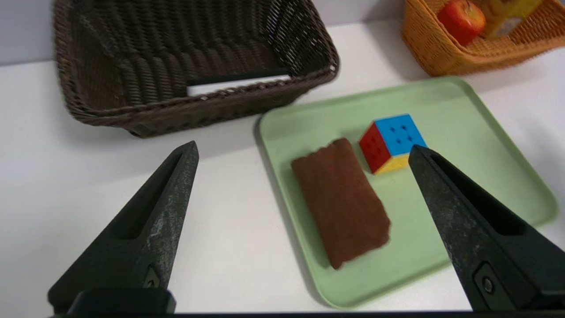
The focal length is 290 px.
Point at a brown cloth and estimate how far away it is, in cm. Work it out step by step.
Location: (344, 203)
Edges: (317, 151), (365, 252)
Apparent size = sqrt((365 - 317)**2 + (252 - 151)**2) = 112 px
True size ~ 12.1 cm
Distance from the camera = focal length * true size / apparent size = 290 * 12.1 / 112 = 31.3 cm
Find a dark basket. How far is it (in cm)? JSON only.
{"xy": [142, 47], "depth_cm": 40.4}
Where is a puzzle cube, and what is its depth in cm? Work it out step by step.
Location: (391, 136)
Edges: (364, 155), (418, 130)
Apparent size = sqrt((418 - 364)**2 + (155 - 130)**2) = 60 px
True size ~ 7.5 cm
Distance from the camera = focal length * true size / apparent size = 290 * 7.5 / 60 = 36.2 cm
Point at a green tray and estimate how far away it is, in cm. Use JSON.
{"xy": [464, 134], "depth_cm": 45.1}
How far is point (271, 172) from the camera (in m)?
0.374
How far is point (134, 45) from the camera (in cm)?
39.7
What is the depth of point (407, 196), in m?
0.386
